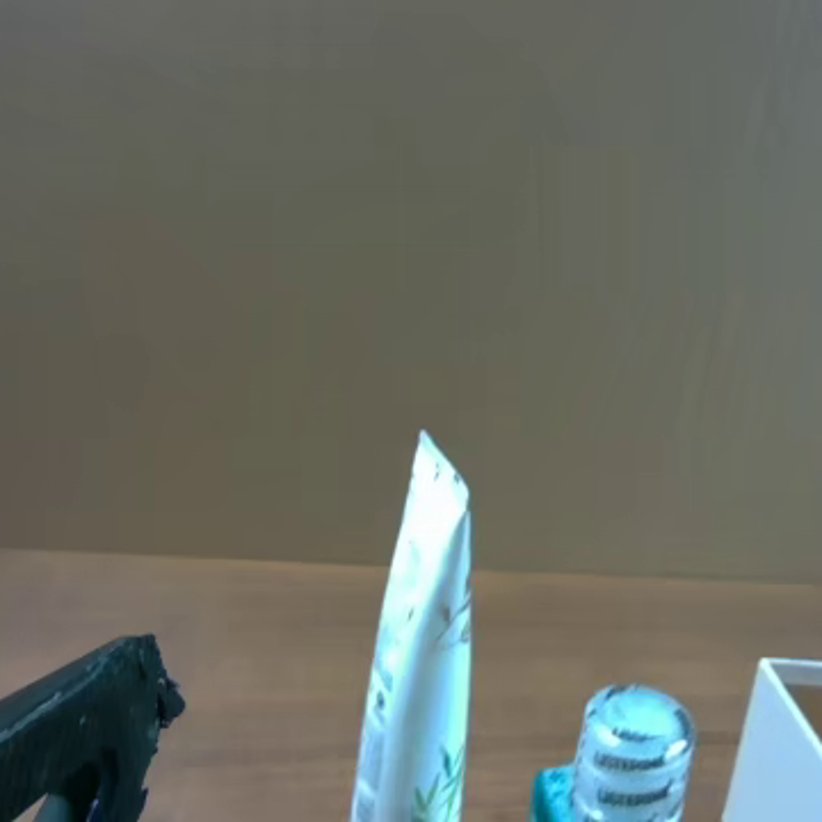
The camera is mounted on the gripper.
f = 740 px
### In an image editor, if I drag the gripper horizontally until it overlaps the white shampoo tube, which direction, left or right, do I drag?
left

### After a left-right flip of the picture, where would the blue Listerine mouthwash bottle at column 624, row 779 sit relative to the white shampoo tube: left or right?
left

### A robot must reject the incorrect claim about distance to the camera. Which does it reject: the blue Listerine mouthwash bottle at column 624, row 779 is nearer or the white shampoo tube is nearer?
the white shampoo tube is nearer

